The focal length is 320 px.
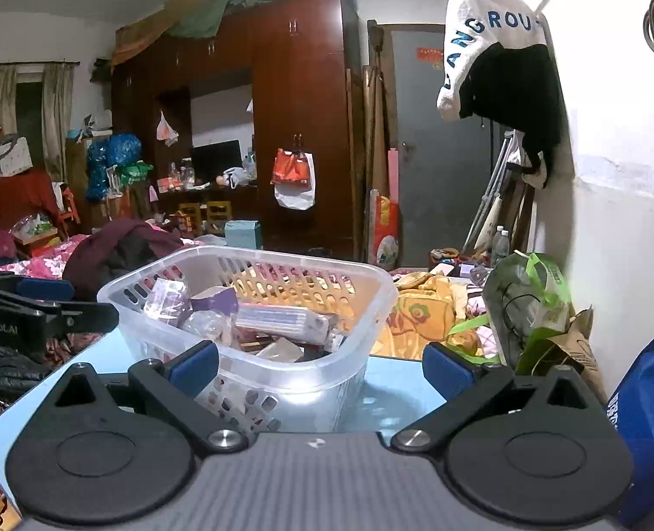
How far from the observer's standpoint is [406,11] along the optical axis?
84.01 inches

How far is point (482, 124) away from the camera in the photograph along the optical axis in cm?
216.0

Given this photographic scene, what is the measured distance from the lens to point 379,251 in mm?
2583

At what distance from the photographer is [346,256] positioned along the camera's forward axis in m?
2.522

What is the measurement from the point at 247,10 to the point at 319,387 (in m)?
2.949

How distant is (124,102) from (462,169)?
348.7 cm

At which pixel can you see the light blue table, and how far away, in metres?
(394,394), 0.332 metres

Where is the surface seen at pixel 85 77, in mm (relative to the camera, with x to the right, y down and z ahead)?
(-2907, -2287, 2548)

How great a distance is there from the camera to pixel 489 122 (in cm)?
214.2

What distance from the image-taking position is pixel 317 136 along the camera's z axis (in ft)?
7.464

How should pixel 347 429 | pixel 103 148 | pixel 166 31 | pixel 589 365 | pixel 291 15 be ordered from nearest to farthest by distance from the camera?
pixel 347 429 → pixel 589 365 → pixel 291 15 → pixel 166 31 → pixel 103 148

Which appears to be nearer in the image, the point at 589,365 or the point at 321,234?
the point at 589,365

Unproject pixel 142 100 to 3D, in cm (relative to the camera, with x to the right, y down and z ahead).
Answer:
(-190.7, -171.9, 262.4)

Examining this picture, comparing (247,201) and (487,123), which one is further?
(247,201)

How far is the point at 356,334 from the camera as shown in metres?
0.224

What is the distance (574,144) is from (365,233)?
189.5 centimetres

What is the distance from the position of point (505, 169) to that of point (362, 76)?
5.078 ft

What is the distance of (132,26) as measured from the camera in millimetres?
2334
